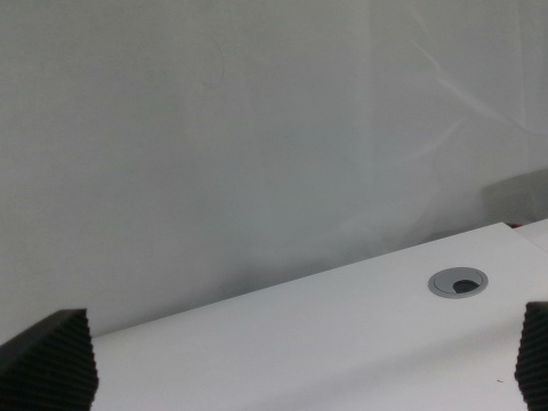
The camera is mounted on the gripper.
Question: how far away is the surface at <475, 345> from the camera in this shot
Answer: 42.4 cm

Question: What's the camera's distance to the surface at <243, 148>?
Answer: 57.9 cm

Question: Is it the surface at <80, 370> or the surface at <266, 161> that's farther from the camera?
Answer: the surface at <266, 161>

Question: The surface at <418, 126> or the surface at <486, 293>: which one is farther away from the camera?
Answer: the surface at <418, 126>

Question: Could you estimate how far the surface at <517, 147> is from the camera?
Answer: 65.9 cm

Question: Say how far the surface at <517, 147> is from the surface at <266, 161>.
Answer: 32.9 cm

